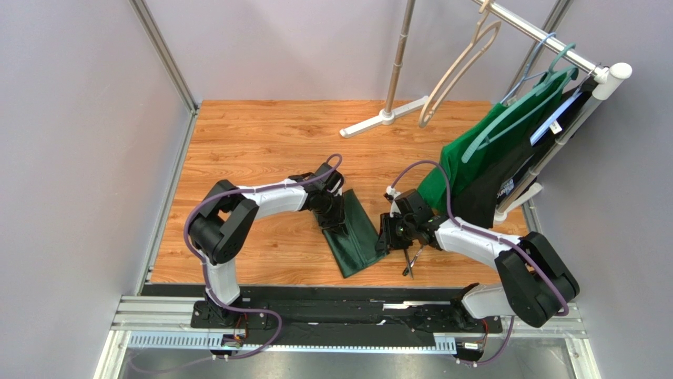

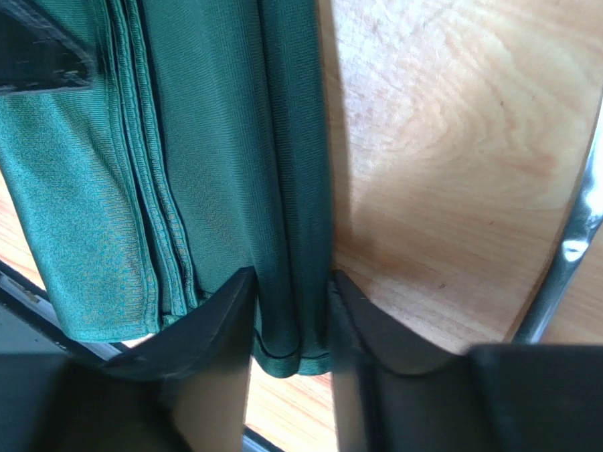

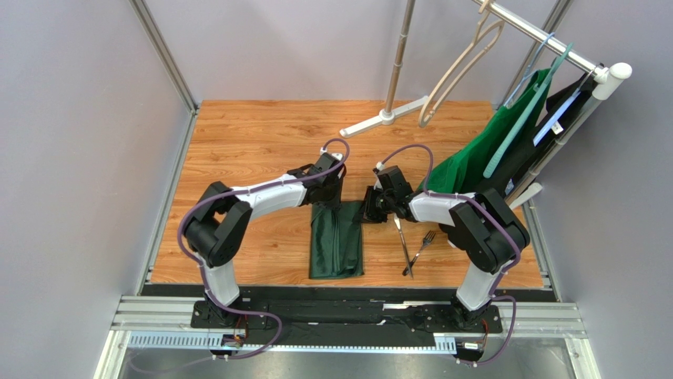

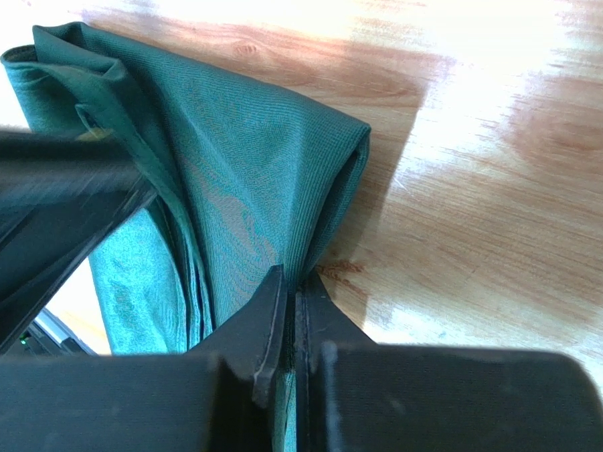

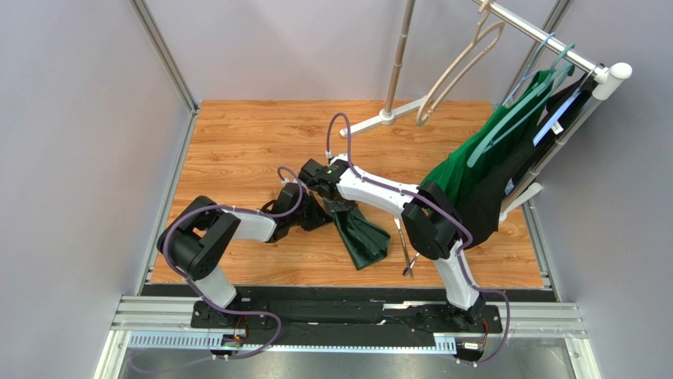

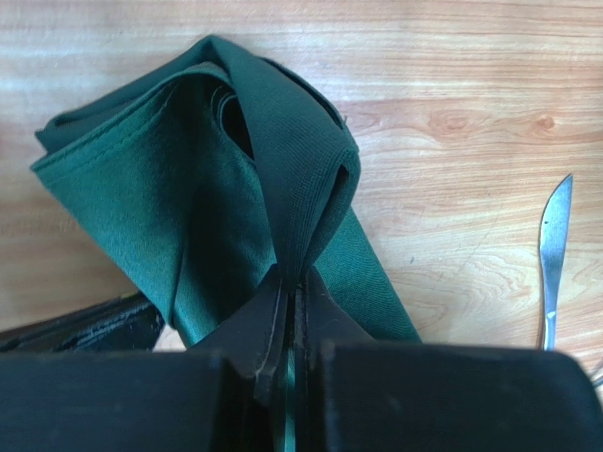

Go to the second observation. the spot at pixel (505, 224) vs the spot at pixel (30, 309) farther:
The spot at pixel (30, 309)
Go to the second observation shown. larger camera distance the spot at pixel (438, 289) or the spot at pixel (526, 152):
The spot at pixel (438, 289)
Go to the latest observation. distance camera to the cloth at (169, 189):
15 centimeters
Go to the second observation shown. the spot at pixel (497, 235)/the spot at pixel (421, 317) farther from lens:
The spot at pixel (421, 317)
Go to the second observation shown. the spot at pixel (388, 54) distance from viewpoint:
12 centimeters
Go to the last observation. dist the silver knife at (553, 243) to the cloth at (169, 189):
19 centimeters
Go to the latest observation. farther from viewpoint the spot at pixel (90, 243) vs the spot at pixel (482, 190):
The spot at pixel (482, 190)
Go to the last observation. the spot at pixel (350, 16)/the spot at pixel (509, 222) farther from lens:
The spot at pixel (509, 222)
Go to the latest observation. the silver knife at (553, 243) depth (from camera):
22 centimeters
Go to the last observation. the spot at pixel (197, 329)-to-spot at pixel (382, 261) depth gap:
3 centimeters
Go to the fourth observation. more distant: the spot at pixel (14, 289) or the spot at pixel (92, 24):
The spot at pixel (92, 24)
